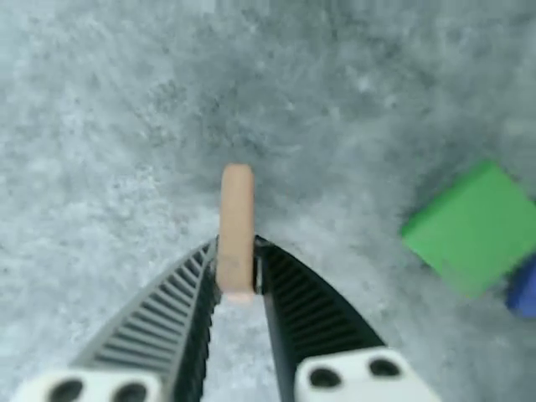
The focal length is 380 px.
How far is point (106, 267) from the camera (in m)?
0.16
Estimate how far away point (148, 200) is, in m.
0.15
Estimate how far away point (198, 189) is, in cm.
14.6
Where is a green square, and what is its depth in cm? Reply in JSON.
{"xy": [475, 232], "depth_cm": 13.2}
